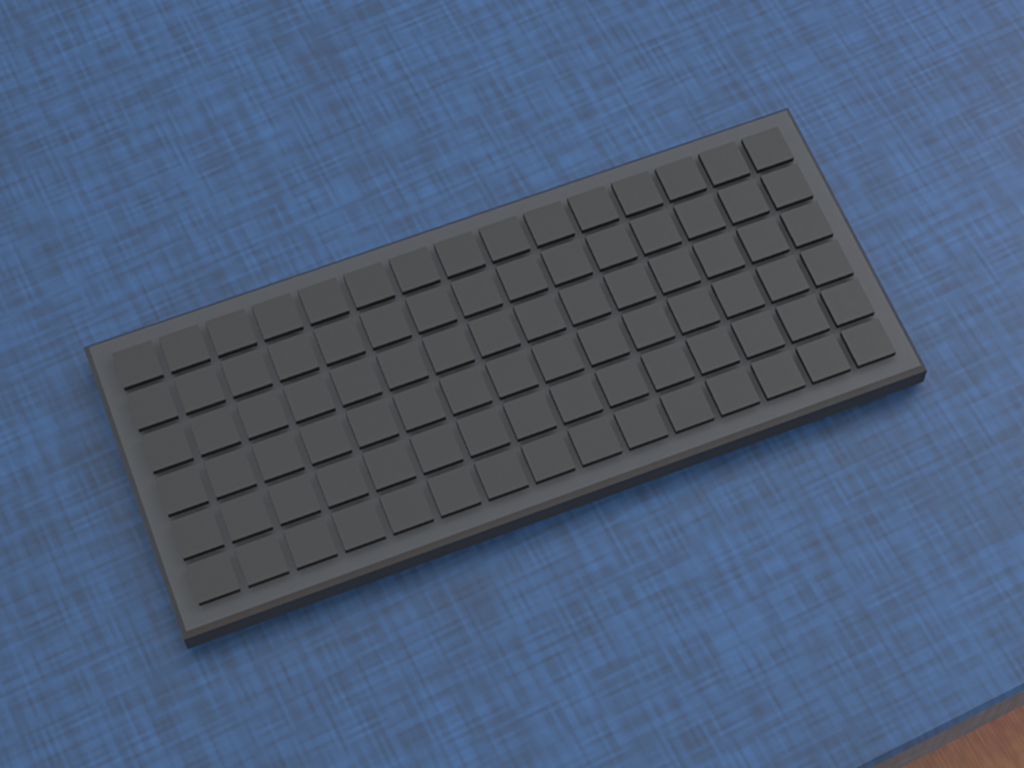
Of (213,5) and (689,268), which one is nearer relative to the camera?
(689,268)

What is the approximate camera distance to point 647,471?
0.86 m

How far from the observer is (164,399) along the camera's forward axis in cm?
87.3

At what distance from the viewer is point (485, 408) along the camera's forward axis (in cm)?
87.3

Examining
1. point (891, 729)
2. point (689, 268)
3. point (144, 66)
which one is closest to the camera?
point (891, 729)

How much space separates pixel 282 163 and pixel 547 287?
0.426 ft

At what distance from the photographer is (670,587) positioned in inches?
33.62

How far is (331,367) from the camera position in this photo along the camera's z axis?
0.88 meters

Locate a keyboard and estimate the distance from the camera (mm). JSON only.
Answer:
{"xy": [495, 373], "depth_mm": 876}

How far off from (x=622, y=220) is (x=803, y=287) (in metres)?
0.08

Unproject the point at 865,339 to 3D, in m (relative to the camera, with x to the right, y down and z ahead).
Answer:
(0.137, -0.017, 0.881)

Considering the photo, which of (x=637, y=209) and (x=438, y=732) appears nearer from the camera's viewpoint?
(x=438, y=732)

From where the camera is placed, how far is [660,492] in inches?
34.31

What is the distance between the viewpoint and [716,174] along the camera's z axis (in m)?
0.92

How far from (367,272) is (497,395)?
74mm

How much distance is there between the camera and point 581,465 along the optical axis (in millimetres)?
862

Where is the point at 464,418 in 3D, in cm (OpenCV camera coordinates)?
(-1.8, 1.3, 86.8)

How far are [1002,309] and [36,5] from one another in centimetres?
42.7
